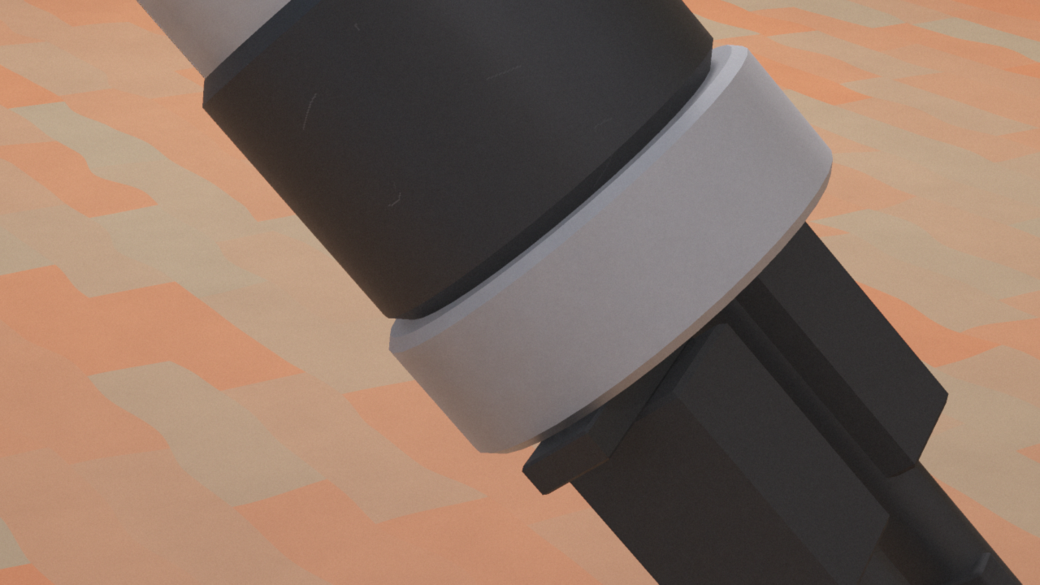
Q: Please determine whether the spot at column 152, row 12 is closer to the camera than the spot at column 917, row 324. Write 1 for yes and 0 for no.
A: 1
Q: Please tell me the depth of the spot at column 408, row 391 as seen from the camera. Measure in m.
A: Around 0.938 meters
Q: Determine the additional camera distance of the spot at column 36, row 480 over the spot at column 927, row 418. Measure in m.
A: Around 0.477 meters
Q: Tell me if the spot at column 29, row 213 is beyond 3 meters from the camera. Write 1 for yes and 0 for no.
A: 0
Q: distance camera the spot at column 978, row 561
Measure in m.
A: Around 0.367 meters
